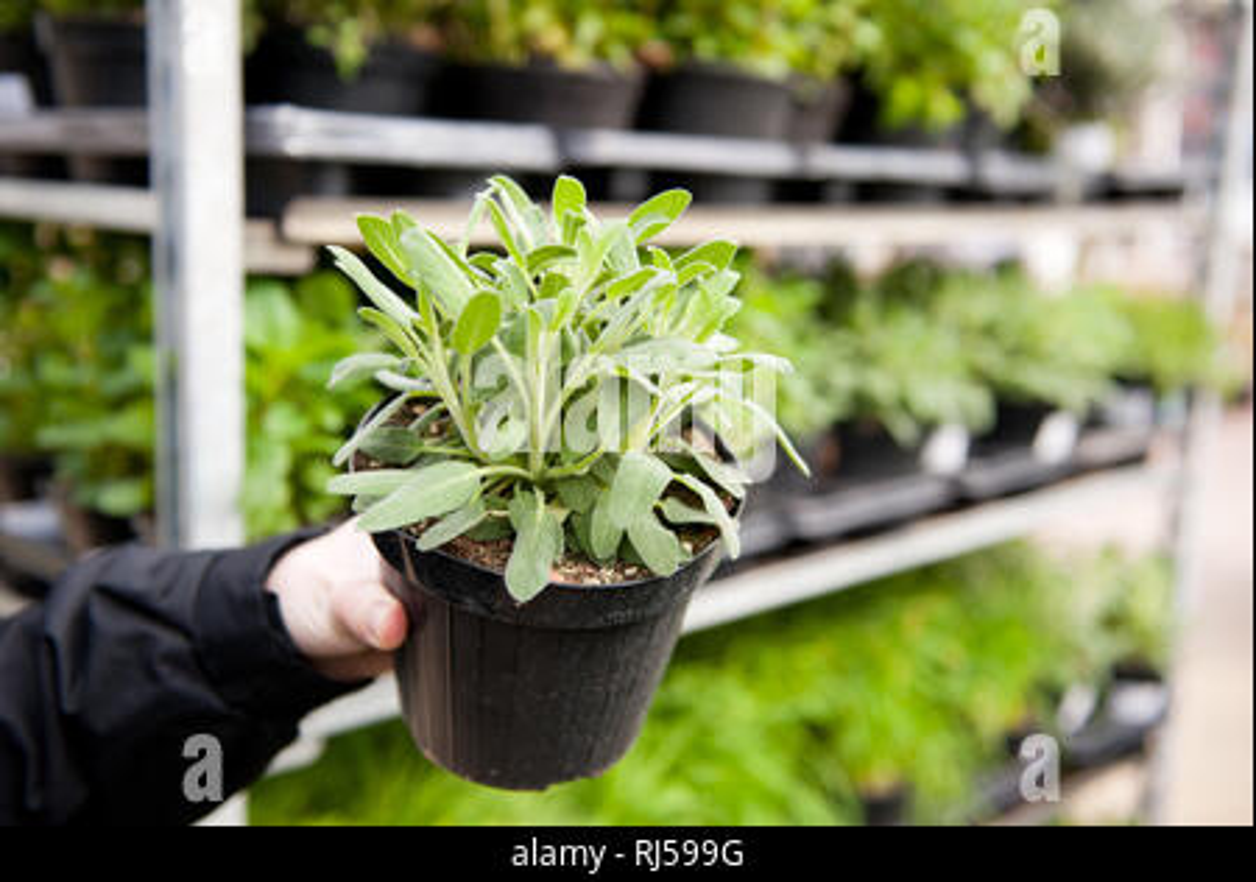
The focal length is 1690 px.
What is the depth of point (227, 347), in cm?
93.6
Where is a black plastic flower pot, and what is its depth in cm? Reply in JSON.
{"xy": [531, 665], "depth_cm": 68.6}
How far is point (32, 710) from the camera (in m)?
0.802
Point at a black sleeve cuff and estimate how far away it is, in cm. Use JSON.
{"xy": [255, 637], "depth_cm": 76.7}
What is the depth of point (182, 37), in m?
0.889
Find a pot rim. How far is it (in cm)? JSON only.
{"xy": [567, 584], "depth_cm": 65.2}
